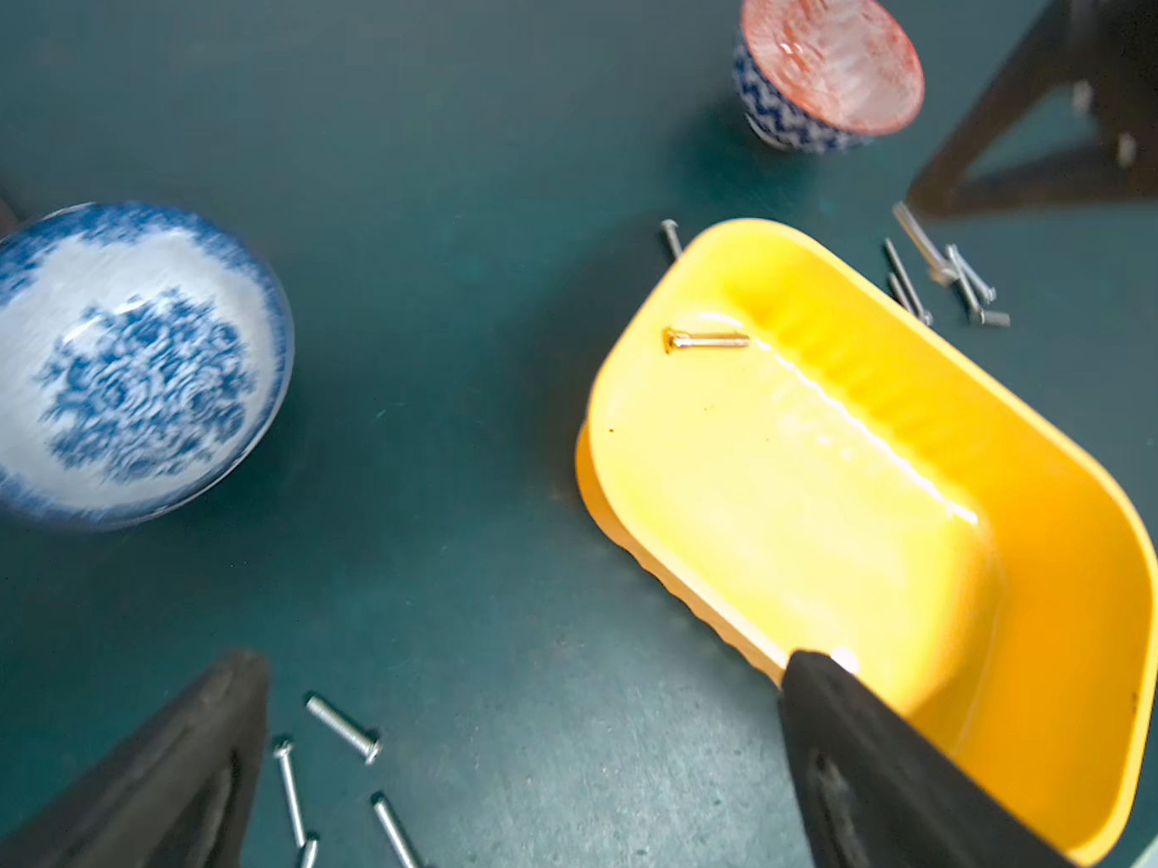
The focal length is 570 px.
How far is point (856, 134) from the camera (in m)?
0.324
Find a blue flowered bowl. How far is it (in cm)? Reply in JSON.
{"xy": [823, 63], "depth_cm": 36.8}
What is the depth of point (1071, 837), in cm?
20.7
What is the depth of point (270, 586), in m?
0.234
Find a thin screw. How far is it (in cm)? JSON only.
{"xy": [346, 729], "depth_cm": 22.0}
